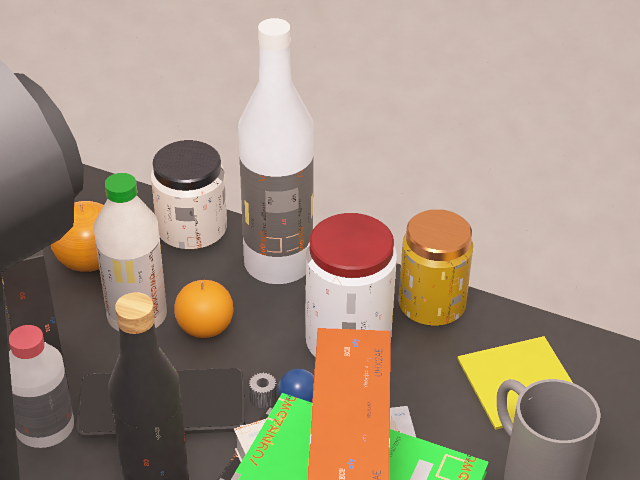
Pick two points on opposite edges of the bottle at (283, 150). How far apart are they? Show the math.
Actual size ≈ 7.4 cm
Edges: (239, 150), (313, 150)
Size in the image = 313 − 239 = 74 px
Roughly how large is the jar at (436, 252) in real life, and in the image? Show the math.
Actual size ≈ 12.1 cm
Edges: (432, 324), (440, 209)
Size in the image = √((440 − 432)² + (324 − 209)²) = 115 px
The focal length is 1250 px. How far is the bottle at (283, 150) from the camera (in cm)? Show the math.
Distance from the camera = focal length × actual size ÷ size in the image = 1250 × 7.4 ÷ 74 = 125.0 cm
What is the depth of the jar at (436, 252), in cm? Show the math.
Distance from the camera = focal length × actual size ÷ size in the image = 1250 × 12.1 ÷ 115 = 131.5 cm
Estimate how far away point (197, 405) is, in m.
1.22
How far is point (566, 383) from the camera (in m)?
1.12
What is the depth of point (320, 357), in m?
1.05
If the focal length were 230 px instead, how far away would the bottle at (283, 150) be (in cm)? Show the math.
Distance from the camera = focal length × actual size ÷ size in the image = 230 × 7.4 ÷ 74 = 23.0 cm
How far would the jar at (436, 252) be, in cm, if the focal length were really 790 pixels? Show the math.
Distance from the camera = focal length × actual size ÷ size in the image = 790 × 12.1 ÷ 115 = 83.1 cm
